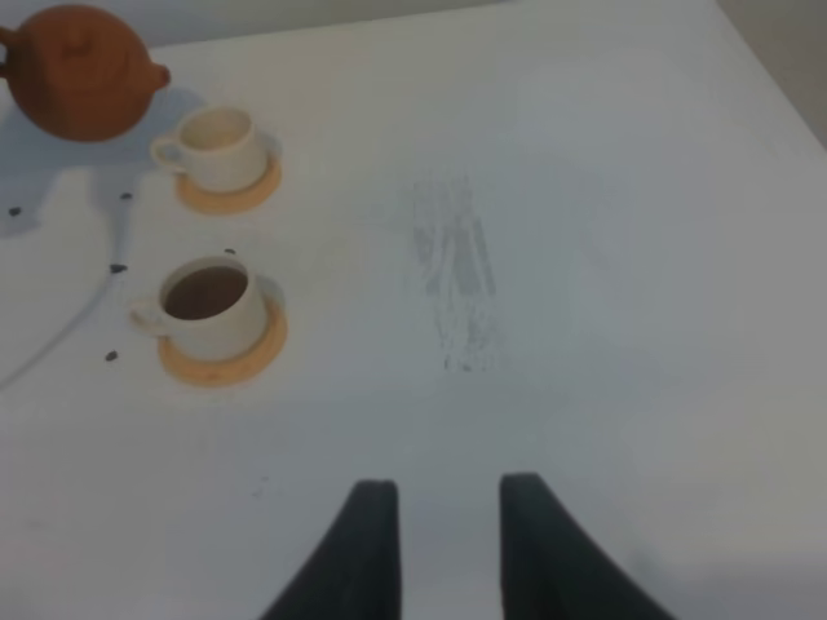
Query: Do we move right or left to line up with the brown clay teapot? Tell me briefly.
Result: Left, that's it.
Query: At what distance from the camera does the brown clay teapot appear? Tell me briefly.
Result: It's 16.7 in away.
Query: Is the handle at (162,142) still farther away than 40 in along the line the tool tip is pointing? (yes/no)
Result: No
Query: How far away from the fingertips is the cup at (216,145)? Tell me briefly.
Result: That's about 17.6 in.
